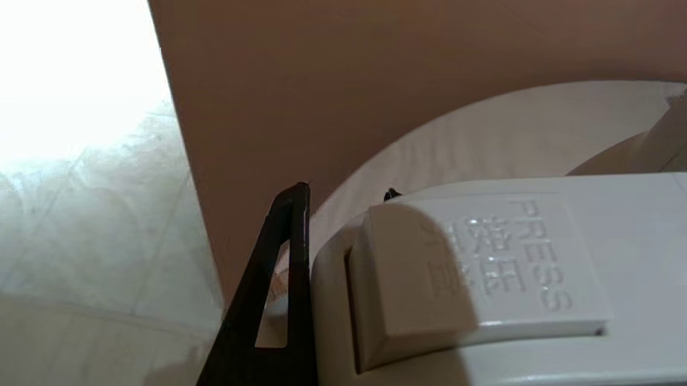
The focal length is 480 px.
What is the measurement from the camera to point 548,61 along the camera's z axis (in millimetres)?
412

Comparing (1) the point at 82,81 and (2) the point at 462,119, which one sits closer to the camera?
(2) the point at 462,119

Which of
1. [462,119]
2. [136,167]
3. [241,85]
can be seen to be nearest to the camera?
[462,119]

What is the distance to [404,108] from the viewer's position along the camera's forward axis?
0.467m

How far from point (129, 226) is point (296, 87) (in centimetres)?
90.2

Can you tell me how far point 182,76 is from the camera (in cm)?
46.3

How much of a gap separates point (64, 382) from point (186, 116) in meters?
0.766

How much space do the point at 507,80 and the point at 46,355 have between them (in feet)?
3.426

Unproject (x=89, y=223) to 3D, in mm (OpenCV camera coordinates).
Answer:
(-646, 77, 1177)

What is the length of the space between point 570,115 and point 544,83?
6.9 centimetres

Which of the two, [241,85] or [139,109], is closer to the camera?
[241,85]

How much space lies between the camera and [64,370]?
95.5 centimetres

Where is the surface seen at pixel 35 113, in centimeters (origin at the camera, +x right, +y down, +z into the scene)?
(-92.0, -24.0, 138.7)

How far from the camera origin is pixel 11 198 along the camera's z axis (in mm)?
1198

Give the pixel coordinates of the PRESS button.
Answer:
[474,272]

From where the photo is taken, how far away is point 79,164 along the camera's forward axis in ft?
4.230

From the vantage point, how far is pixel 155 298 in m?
1.078

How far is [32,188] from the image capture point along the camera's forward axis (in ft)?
4.017
